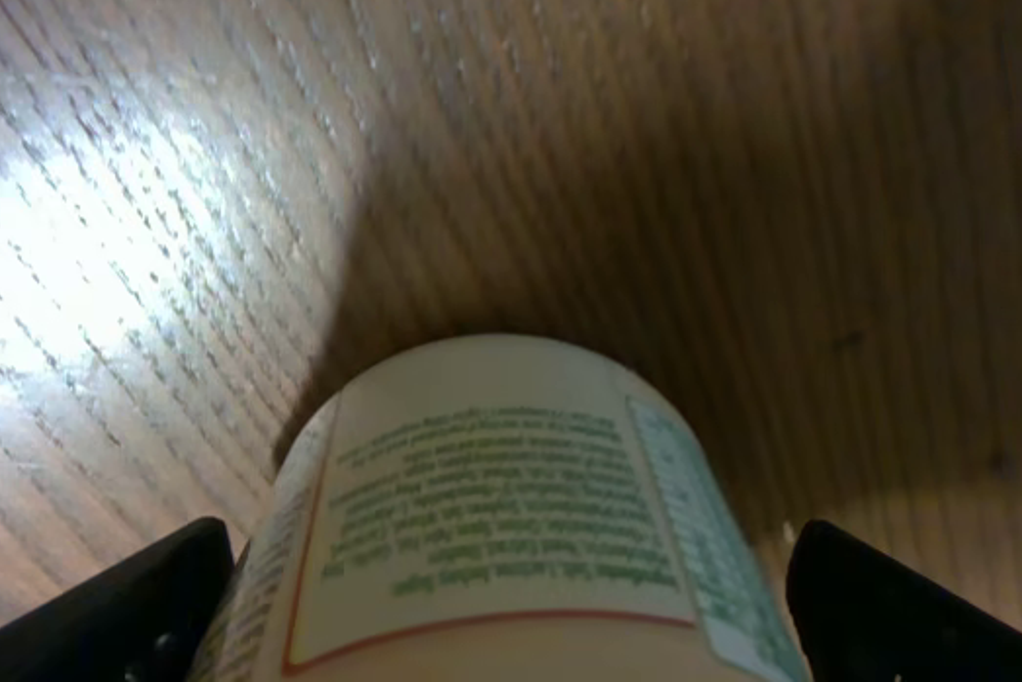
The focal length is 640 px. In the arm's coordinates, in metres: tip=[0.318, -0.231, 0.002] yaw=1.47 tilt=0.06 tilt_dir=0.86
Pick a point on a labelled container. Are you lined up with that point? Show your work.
Labelled container: pixel (497, 542)
Going straight down, the gripper lands at: (495, 498)
Gap right in the picture ≈ -0.001 m
Gap up in the picture ≈ 0.028 m (measured in the arm's xy plane; from this camera angle, the point appears below the landing spot)
Picture right, in the arm's axes = (cos(yaw), sin(yaw)) = (cos(1.47), sin(1.47)) = (0.101, 0.995)
Picture up, in the arm's axes = (-sin(yaw), cos(yaw)) = (-0.995, 0.101)
Move = gap right × picture right + gap up × picture up = -0.001 × (0.101, 0.995) + 0.028 × (-0.995, 0.101) = (-0.028, 0.002) m
New position = tip + move = (0.318, -0.231) + (-0.028, 0.002) = (0.290, -0.229) m
Distance to move = √((-0.028)² + 0.002²) = 0.028 m
Lined up (within 0.02 m)? 0.028 ≥ 0.02, so no
